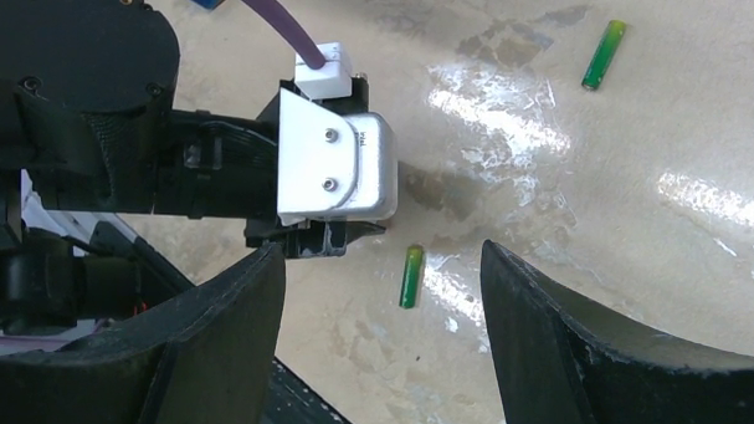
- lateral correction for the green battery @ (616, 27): right
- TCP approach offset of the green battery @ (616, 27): 19 cm
